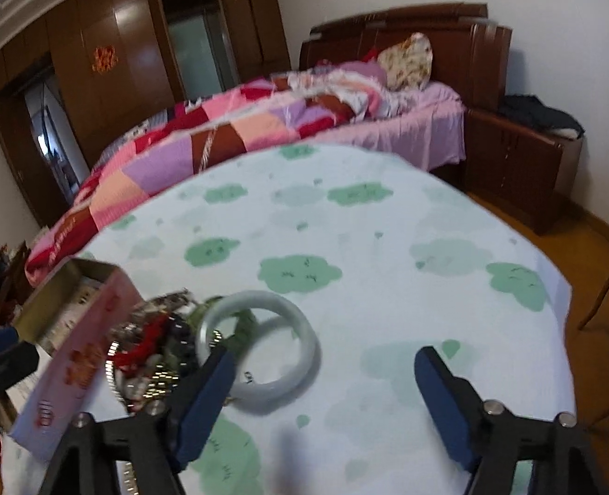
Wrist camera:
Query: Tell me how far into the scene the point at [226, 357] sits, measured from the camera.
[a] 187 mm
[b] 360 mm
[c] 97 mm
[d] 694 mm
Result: c
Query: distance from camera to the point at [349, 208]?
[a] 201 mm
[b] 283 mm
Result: b
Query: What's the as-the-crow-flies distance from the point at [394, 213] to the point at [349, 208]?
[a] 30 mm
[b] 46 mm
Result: b
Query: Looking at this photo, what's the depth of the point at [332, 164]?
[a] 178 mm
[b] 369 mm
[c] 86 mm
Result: b
